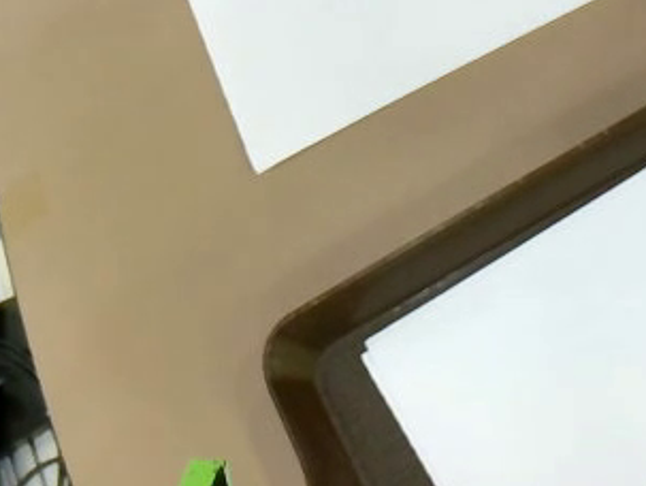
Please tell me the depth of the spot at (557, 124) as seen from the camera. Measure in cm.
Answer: Looks like 44.6cm.
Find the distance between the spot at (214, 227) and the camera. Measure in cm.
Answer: 50.4cm or so.
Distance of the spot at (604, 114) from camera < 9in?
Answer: no
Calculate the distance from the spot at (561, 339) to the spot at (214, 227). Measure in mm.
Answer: It comes to 235mm.
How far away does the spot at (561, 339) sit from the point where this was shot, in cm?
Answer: The camera is 39.7cm from the spot at (561, 339).
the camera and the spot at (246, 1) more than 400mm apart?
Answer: yes
